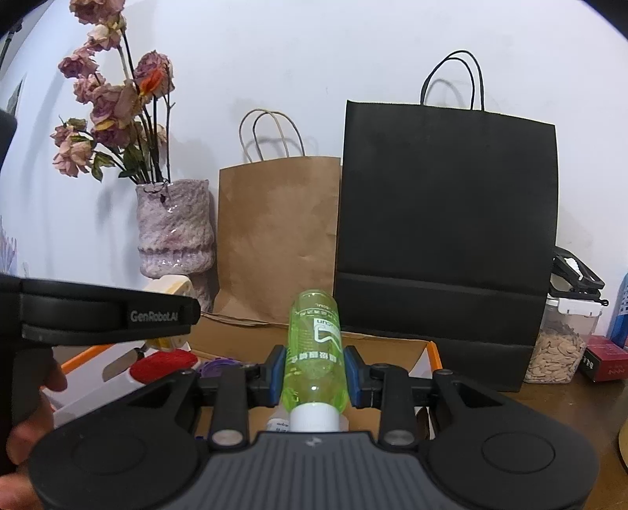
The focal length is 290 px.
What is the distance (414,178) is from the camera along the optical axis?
0.910ft

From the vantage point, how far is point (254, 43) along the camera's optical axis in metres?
0.370

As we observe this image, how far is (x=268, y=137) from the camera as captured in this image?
41.5 cm

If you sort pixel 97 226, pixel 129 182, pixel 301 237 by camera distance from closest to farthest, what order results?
pixel 301 237
pixel 129 182
pixel 97 226

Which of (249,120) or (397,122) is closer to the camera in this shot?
(397,122)

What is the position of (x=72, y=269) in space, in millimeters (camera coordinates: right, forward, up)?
(-780, 697, 46)

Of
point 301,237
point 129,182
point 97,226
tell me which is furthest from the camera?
point 97,226

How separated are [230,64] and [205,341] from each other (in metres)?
0.466

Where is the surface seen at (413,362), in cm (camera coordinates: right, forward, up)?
(10.4, 29.1, -8.4)

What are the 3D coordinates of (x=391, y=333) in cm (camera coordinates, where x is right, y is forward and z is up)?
(8.7, 32.0, -5.6)

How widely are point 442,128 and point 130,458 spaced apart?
0.338m

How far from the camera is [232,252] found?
42.4 cm

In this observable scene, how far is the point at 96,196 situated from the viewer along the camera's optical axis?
581 millimetres

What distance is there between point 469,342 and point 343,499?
1.008ft

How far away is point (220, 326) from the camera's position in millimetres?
345

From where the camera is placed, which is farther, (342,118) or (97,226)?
(97,226)

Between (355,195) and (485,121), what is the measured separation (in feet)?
0.560

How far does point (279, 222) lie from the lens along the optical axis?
0.377m

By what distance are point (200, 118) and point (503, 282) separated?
0.534 meters

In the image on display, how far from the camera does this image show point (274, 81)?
38.4cm

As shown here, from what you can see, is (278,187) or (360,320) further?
(278,187)

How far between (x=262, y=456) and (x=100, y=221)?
31.30 inches

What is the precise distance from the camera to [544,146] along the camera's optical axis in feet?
0.701
